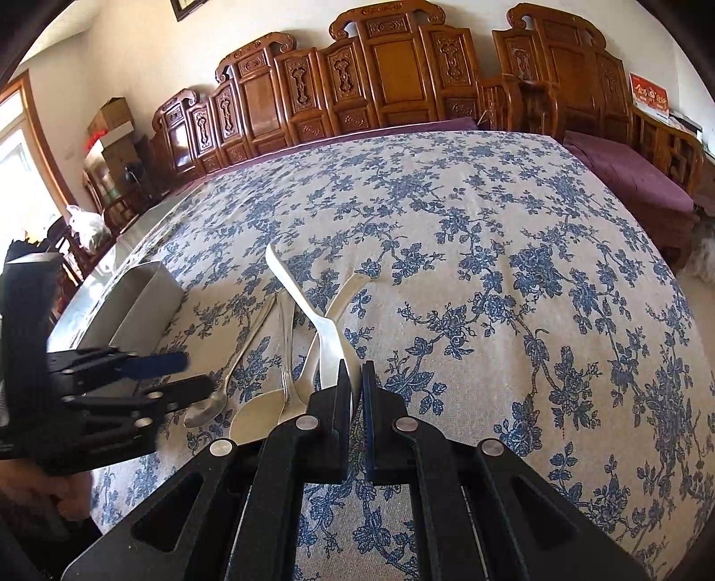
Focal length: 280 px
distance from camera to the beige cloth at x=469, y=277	21.3 cm
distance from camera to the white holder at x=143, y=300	23.7 cm
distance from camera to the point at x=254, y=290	27.0 cm
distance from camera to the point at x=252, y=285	27.7 cm
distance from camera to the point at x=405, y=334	19.3 cm
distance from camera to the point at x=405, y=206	30.7 cm
